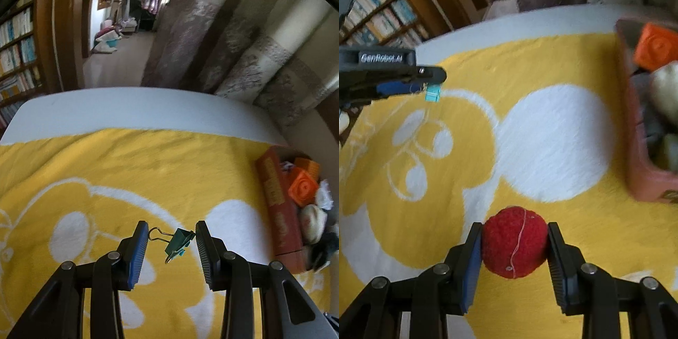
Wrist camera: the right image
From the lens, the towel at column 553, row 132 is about 22.6 centimeters away.
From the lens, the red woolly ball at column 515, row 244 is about 9.4 centimeters away.
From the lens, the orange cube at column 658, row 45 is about 14.8 centimeters away.
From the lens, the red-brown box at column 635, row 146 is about 14.1 centimeters away.
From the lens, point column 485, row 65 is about 32.9 centimeters away.
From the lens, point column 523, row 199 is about 20.2 centimeters away.
